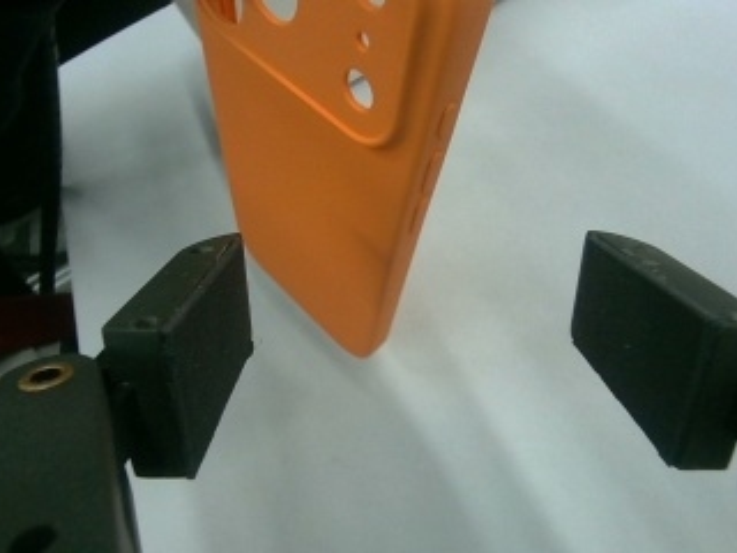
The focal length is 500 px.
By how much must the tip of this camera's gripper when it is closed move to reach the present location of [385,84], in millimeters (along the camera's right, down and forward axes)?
(-7, -42, -19)

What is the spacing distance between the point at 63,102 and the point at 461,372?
405 mm

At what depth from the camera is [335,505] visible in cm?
19.1

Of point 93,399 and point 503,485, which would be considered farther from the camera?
point 503,485

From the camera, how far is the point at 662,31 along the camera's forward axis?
0.269 metres

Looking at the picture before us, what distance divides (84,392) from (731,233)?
232 millimetres

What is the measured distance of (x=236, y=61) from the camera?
133 mm

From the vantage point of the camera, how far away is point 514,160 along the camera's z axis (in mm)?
252

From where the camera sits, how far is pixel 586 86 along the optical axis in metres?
0.263

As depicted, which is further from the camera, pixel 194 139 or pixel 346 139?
pixel 194 139

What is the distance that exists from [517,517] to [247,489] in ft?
0.345

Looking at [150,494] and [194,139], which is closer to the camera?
[150,494]

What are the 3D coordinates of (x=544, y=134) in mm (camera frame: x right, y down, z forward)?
(90, -73, 254)

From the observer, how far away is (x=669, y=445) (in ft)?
0.257

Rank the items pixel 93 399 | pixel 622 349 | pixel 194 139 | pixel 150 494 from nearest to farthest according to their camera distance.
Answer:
pixel 93 399, pixel 622 349, pixel 150 494, pixel 194 139

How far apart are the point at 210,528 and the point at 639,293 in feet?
0.609

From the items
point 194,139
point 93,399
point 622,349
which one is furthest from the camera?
point 194,139

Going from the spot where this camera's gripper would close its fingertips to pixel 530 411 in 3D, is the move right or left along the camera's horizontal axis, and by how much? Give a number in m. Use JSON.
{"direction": "right", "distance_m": 0.051}

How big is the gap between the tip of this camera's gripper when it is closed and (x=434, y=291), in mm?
116

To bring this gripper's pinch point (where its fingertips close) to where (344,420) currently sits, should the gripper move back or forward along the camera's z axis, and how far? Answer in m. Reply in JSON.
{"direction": "forward", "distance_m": 0.095}

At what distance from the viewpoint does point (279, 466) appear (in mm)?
204

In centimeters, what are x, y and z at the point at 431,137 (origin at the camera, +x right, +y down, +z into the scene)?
(1.2, -2.7, 9.6)

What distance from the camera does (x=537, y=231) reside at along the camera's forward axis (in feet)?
0.745

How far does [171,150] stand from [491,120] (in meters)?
0.211

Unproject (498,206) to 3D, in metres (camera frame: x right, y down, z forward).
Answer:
(0.063, -0.034, 0.240)

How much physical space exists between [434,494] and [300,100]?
0.143m

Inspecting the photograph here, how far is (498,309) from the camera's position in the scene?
0.698 ft
